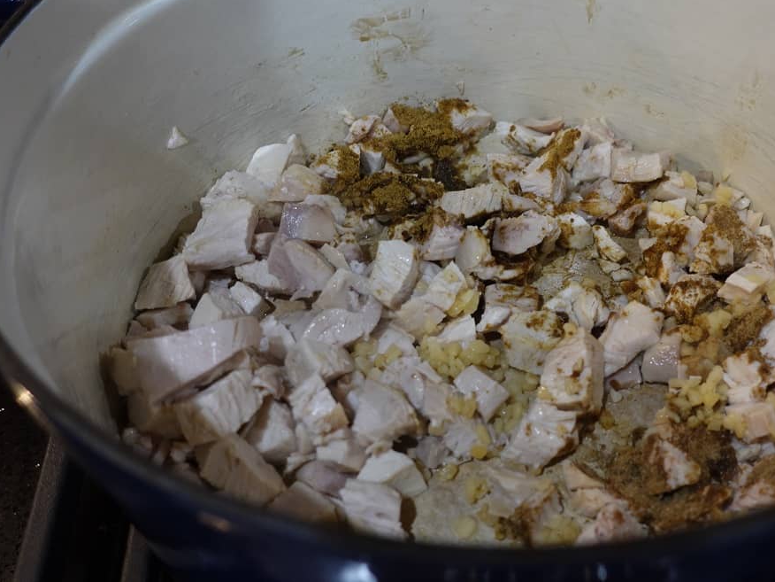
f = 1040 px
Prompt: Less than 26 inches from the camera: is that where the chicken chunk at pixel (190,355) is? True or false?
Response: True.

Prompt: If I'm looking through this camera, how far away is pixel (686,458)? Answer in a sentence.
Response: Pixel (686,458) sits 12.0 inches from the camera.

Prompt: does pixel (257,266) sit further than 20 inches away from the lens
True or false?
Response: False.

